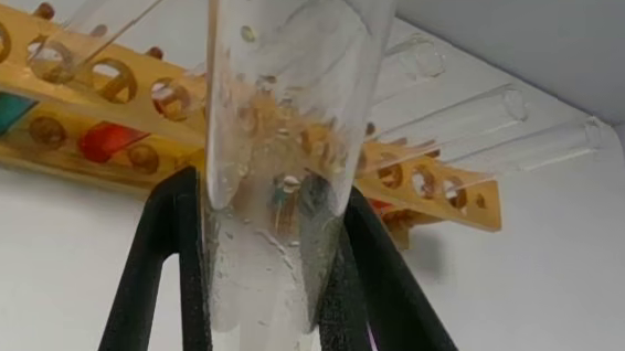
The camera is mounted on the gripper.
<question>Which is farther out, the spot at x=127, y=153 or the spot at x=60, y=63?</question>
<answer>The spot at x=127, y=153.</answer>
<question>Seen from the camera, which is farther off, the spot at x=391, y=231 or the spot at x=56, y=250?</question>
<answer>The spot at x=391, y=231.</answer>
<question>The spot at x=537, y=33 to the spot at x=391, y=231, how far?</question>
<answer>27 cm.</answer>
